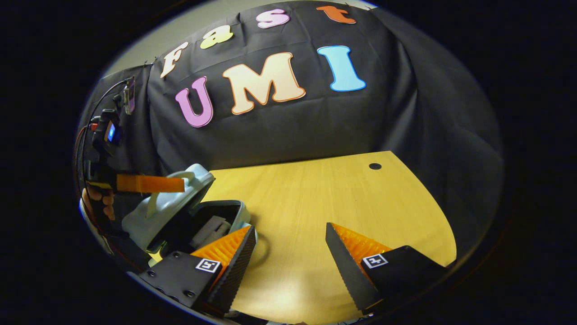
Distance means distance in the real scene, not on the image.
The straight-line distance between pixel (350,63) and pixel (408,178) is 635 mm.
The Euclidean distance from pixel (335,119) to pixel (319,138) measures 135 mm.
Of pixel (335,119) and pixel (408,178), the one nearer the lens is pixel (408,178).
In camera coordinates, pixel (382,130) has a depth of 611 mm.
Pixel (350,63) has a depth from the camera of 472 mm.
